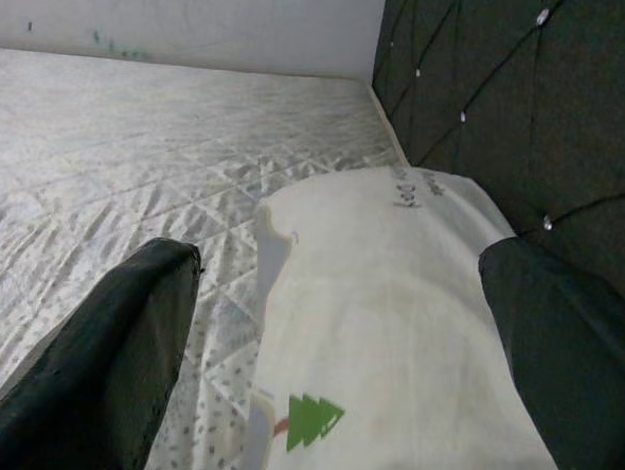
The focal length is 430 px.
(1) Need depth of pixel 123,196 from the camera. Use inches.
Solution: 28.4 in
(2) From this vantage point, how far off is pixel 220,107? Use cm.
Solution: 104.5 cm
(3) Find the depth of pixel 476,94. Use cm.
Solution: 63.3 cm
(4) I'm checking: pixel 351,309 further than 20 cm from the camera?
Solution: yes
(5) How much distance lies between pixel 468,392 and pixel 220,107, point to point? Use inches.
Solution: 36.1 in
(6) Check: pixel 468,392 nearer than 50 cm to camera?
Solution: yes
